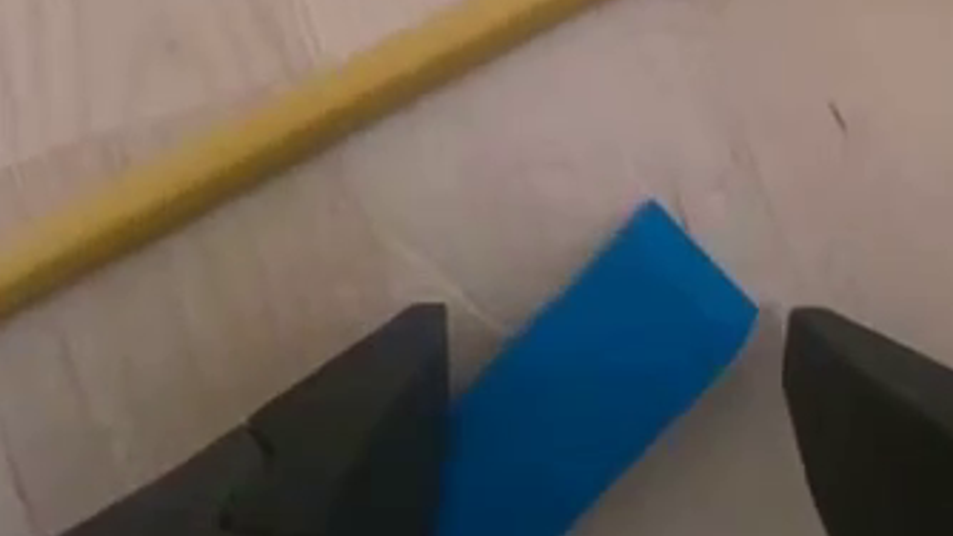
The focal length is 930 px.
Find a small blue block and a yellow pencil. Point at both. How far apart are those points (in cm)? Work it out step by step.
Small blue block: at (577, 409), depth: about 9.4 cm
Yellow pencil: at (326, 115), depth: about 9.4 cm
Offset in the image plane: about 3.9 cm
Depth offset = 9.4 - 9.4 = 0.0 cm
Straight-line distance = sqrt(offset in the image plane^2 + depth offset^2) = sqrt(3.9^2 + 0.0^2) = 3.9 cm
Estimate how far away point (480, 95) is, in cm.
9.7
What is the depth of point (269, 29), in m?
0.094
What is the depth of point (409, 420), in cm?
8.0
